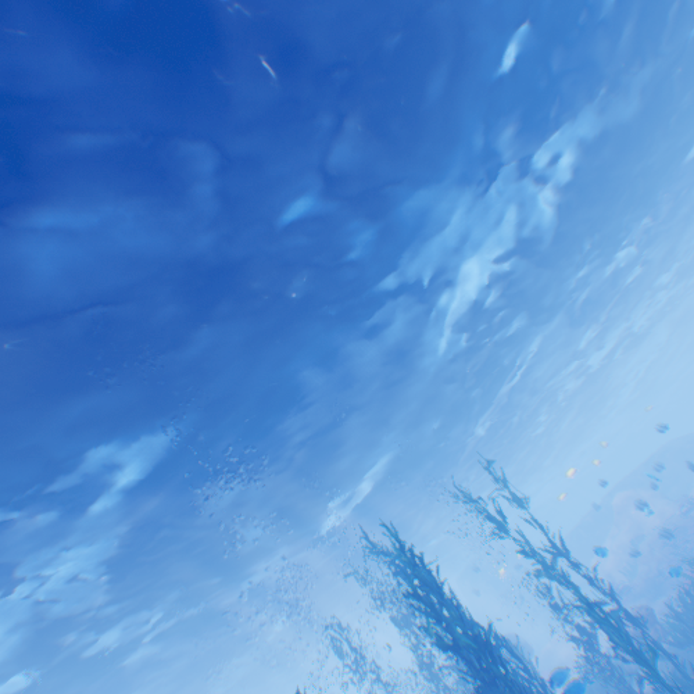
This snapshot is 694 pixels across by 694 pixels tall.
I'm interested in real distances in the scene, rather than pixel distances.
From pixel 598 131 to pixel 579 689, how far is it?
1601cm

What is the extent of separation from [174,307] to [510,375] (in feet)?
65.0

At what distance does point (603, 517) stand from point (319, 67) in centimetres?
4095

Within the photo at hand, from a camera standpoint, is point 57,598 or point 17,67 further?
point 57,598

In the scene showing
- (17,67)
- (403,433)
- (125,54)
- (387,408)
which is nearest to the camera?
(17,67)

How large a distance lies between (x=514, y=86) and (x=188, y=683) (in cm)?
3252

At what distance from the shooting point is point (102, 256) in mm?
8253

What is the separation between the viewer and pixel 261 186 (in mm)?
9371

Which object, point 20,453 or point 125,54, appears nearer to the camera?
point 125,54

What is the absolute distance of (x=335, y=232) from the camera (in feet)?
37.0

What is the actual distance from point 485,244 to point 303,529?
15.2m

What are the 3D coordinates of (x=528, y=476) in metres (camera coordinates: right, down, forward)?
(19.01, 13.78, 46.42)

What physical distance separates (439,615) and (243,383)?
756cm

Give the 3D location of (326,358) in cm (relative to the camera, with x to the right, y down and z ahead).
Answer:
(-65, 42, 1411)

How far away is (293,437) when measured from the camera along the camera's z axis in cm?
1570

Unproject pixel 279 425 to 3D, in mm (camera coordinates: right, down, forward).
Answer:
(-2276, 2677, 14748)

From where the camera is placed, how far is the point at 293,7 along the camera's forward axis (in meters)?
7.85

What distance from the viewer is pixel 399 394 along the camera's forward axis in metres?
18.4

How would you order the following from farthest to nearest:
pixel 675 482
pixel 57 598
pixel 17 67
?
pixel 675 482, pixel 57 598, pixel 17 67

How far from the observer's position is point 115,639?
663 inches

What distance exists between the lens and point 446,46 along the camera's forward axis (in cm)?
1007

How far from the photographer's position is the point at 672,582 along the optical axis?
2161 cm

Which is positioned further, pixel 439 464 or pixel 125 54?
pixel 439 464
